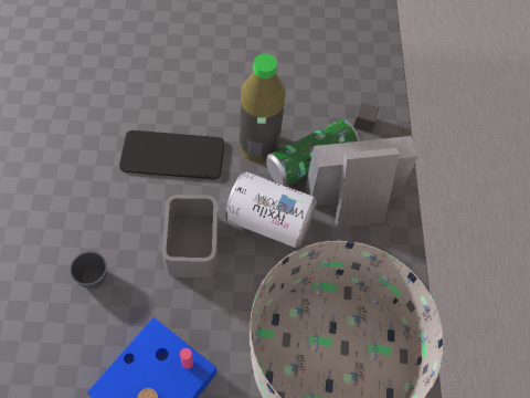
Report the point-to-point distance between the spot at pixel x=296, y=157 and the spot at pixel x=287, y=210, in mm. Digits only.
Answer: 100
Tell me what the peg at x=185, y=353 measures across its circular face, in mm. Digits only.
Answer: 14
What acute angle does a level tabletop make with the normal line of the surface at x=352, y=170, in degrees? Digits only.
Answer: 15
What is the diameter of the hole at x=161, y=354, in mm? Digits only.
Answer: 16
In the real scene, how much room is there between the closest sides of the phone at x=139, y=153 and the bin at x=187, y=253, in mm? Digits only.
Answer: 58
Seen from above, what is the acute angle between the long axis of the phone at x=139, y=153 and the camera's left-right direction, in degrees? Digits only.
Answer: 4
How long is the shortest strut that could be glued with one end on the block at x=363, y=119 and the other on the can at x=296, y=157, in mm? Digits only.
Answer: 26
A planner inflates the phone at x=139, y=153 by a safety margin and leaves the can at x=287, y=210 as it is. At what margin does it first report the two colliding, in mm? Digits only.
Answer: 44
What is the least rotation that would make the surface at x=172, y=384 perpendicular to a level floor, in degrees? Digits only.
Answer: 90
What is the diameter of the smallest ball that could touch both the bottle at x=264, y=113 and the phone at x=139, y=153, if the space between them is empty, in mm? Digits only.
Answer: 23
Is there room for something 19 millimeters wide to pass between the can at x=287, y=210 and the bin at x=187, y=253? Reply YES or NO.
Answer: NO
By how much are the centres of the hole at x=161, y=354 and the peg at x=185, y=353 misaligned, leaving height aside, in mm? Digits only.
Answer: 34
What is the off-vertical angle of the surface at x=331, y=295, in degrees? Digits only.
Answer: 90
